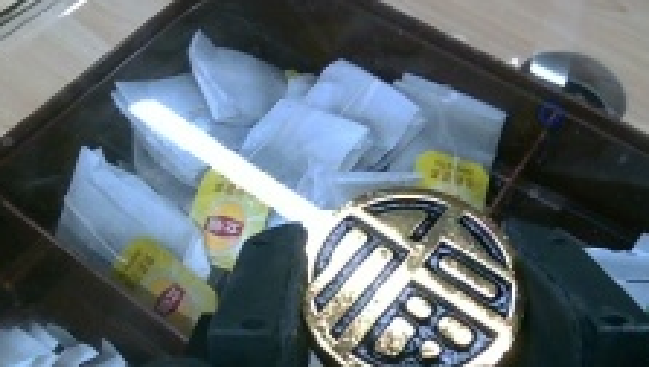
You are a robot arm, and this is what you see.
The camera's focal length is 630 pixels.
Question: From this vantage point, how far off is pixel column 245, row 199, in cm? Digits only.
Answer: 19.6

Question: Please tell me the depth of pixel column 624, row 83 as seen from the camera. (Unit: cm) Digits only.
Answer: 28.8

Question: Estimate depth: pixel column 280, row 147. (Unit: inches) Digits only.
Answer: 8.1

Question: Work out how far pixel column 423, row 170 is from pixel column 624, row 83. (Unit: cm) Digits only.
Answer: 13.4

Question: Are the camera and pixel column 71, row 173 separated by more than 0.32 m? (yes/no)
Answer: no

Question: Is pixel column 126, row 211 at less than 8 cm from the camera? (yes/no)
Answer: no

